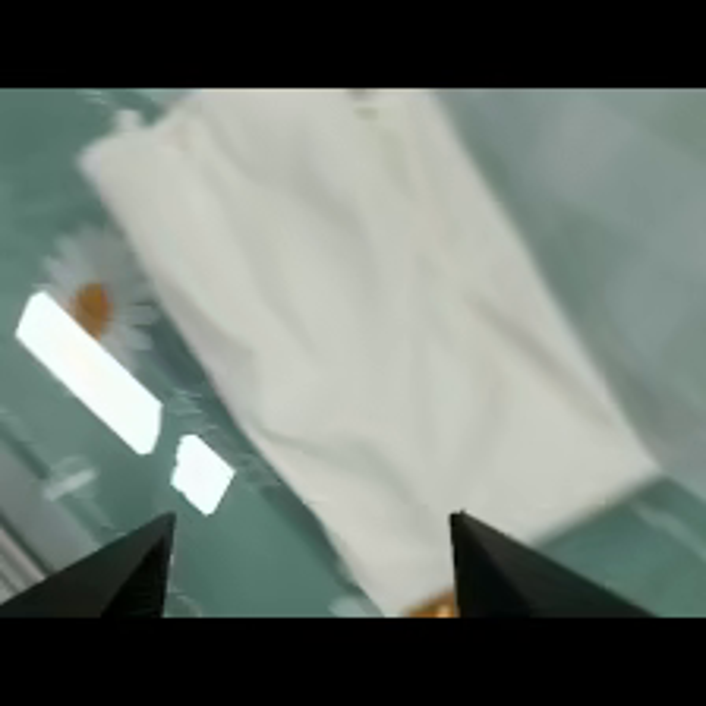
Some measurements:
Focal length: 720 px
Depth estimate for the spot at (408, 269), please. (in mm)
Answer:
That's 373 millimetres.
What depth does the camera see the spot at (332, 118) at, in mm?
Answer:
About 376 millimetres from the camera.
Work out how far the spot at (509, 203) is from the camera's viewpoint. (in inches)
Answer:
That's 13.4 inches.
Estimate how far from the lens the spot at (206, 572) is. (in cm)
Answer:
The depth is 48.9 centimetres.
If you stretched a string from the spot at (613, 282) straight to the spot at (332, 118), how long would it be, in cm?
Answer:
16.3 centimetres
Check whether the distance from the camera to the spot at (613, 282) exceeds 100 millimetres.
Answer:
yes
